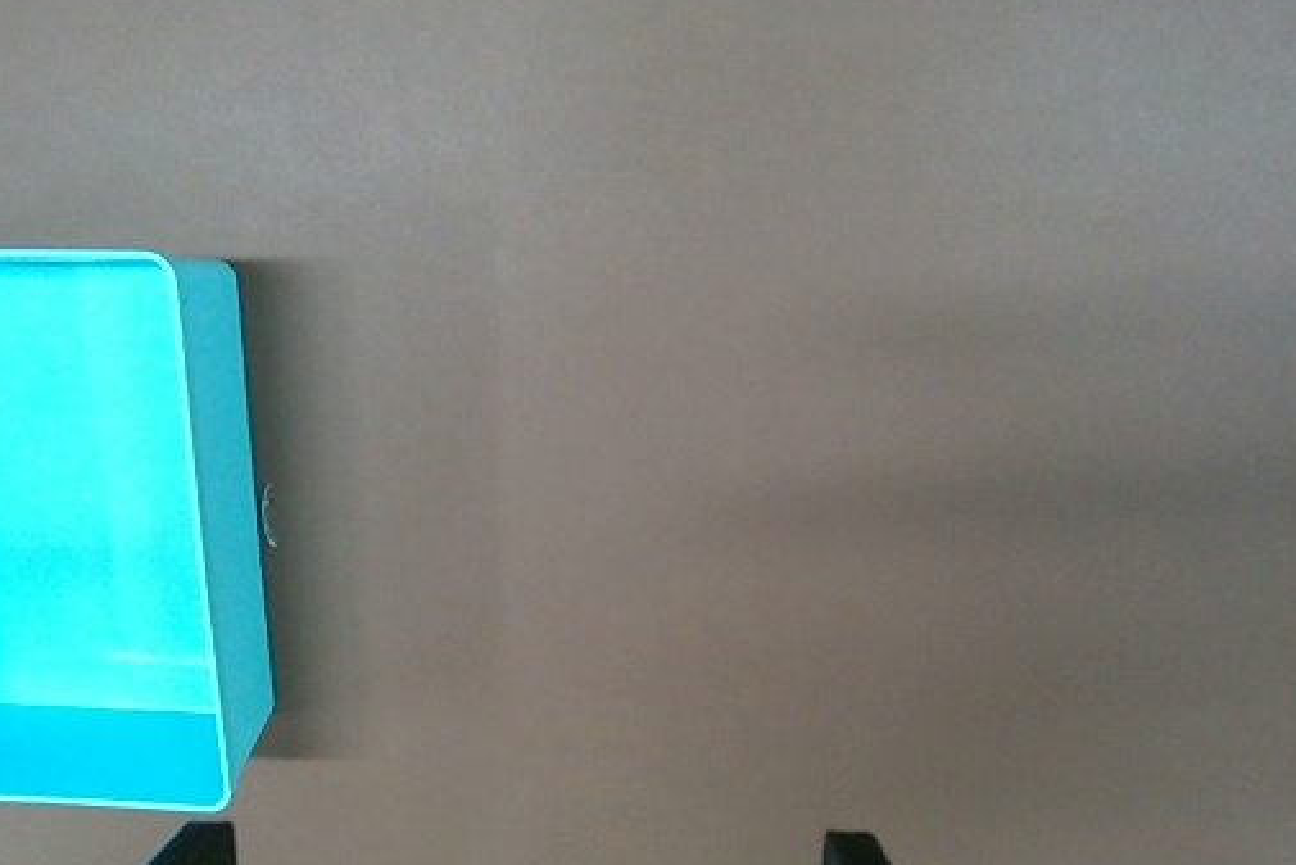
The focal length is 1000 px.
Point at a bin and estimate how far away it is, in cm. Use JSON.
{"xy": [239, 530], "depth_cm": 60.9}
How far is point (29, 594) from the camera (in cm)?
65.9
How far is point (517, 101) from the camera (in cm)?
55.9
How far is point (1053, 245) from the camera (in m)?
0.566
